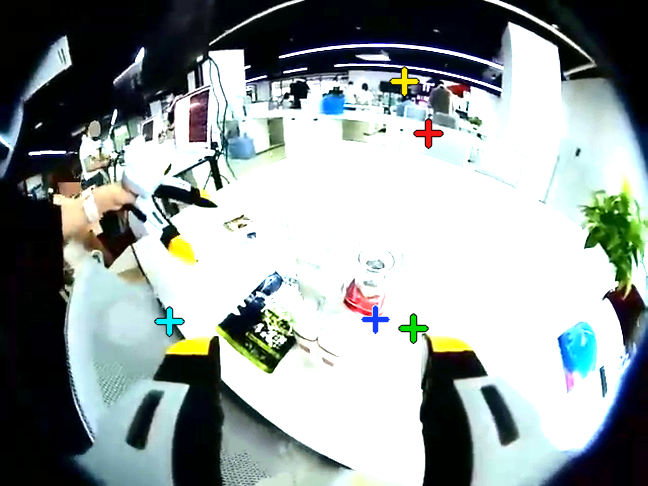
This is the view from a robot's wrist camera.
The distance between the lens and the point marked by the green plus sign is 26.6 cm.
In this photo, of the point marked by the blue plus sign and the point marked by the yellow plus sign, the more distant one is the point marked by the yellow plus sign.
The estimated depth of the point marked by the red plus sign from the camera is 98.7 cm.
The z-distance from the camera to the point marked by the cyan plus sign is 28.1 cm.
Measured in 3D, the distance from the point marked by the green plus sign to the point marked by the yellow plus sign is 560.3 cm.
